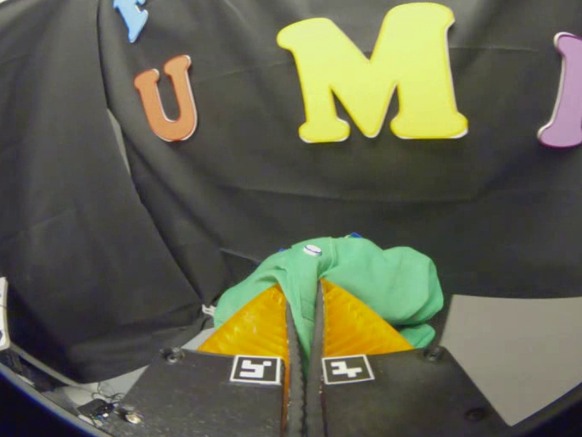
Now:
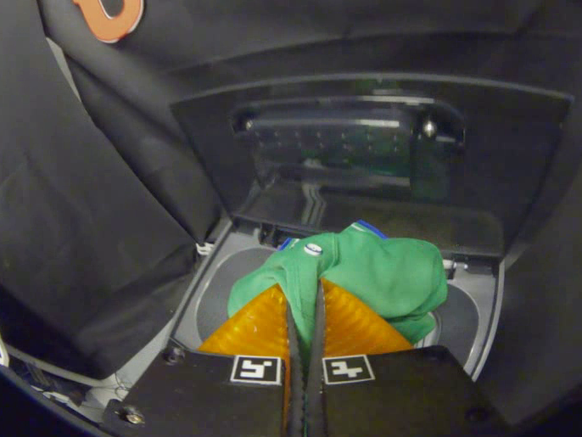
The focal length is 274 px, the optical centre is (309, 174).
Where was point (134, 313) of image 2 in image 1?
[130, 345]
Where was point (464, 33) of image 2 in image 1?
[430, 202]
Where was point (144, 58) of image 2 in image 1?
[191, 162]
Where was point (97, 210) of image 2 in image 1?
[126, 263]
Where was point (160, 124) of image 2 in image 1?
[194, 215]
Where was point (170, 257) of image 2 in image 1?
[178, 310]
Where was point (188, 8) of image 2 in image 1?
[232, 144]
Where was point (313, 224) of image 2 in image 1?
hidden
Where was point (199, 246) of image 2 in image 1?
[205, 307]
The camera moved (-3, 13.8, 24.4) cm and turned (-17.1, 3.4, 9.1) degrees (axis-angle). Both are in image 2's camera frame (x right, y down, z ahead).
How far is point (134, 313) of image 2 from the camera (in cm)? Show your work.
In image 1: (130, 345)
Lens distortion: too large to triangulate
Depth ≈ 101.7 cm
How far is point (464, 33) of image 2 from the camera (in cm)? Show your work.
In image 1: (430, 202)
Lens distortion: too large to triangulate
Depth ≈ 36.2 cm
